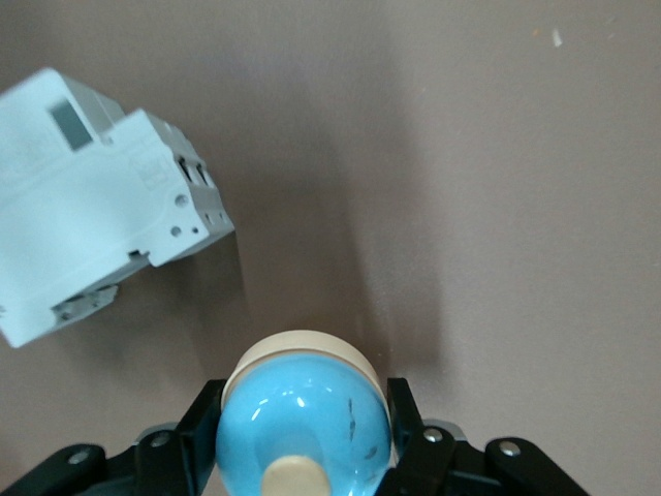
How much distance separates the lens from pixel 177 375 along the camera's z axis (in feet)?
0.526

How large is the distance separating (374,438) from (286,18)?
150 millimetres

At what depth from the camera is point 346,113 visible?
15.2 centimetres

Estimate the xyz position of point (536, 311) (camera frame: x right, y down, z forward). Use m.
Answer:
(0.082, 0.025, 0.160)

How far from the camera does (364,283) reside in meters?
0.158

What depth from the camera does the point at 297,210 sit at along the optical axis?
0.155m

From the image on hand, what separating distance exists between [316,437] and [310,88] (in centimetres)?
12.1

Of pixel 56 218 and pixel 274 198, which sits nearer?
pixel 56 218

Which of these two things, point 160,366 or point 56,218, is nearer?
point 56,218

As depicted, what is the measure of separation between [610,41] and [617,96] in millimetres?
20

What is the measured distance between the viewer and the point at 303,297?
0.158m

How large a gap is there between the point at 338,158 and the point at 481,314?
84 millimetres

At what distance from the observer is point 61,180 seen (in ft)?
0.390

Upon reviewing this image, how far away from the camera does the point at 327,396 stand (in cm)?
12.1

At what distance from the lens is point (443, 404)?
163mm

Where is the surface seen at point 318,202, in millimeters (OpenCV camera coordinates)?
(-6, -18, 155)
